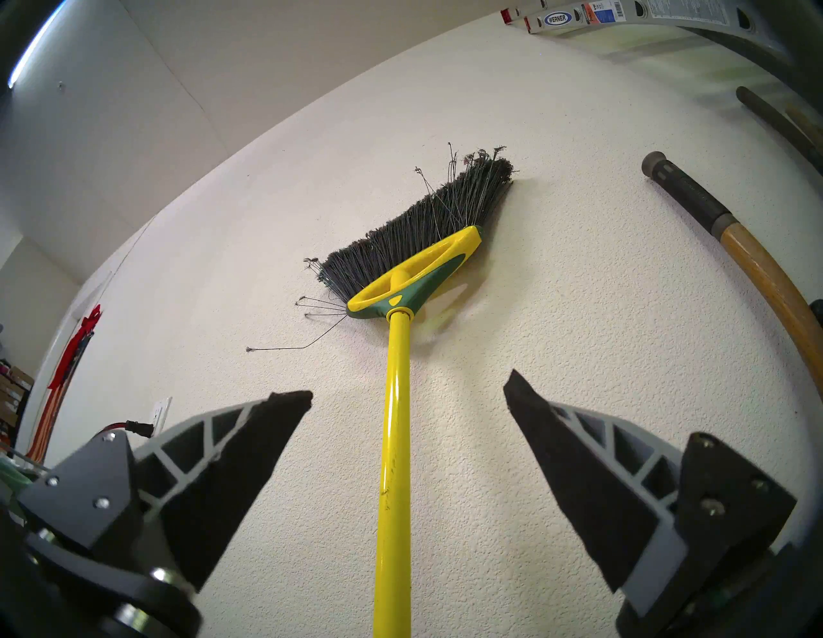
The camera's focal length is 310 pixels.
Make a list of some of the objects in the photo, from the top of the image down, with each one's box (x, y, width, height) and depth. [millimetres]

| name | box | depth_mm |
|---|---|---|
| yellow broom | [308, 147, 204, 491] | 437 |
| white wall outlet | [152, 397, 20, 40] | 620 |

